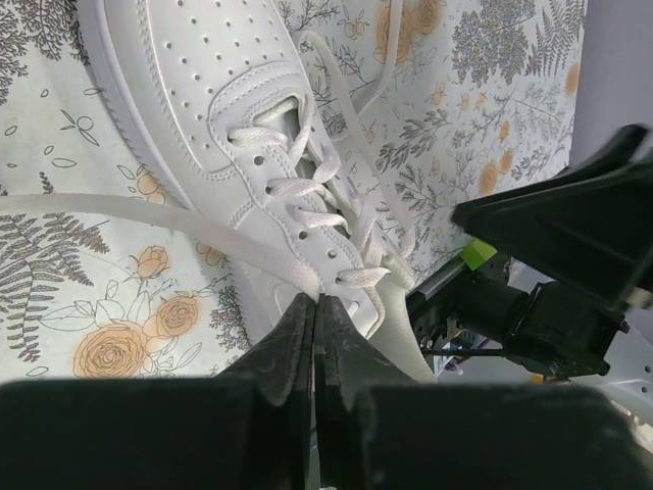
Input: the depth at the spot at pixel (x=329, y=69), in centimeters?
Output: 29.5
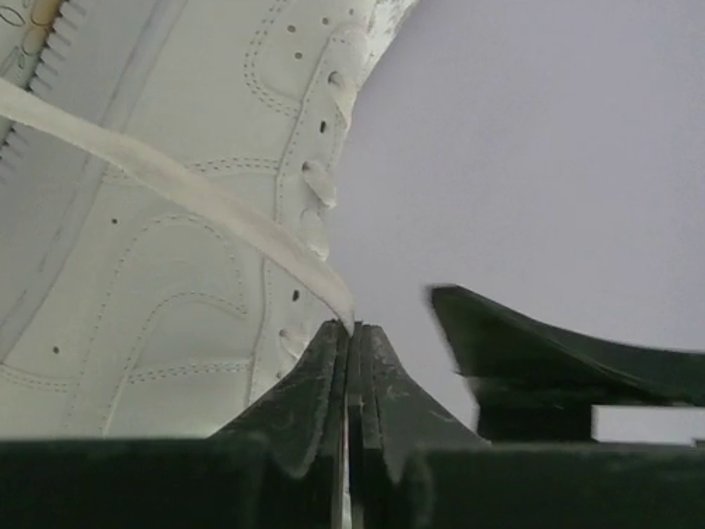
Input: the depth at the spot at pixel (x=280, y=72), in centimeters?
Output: 16.5
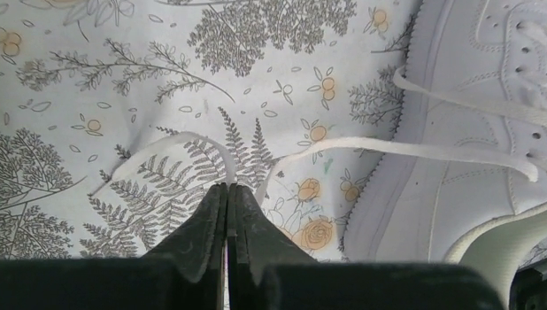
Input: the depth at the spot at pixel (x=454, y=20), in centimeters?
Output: 26.0
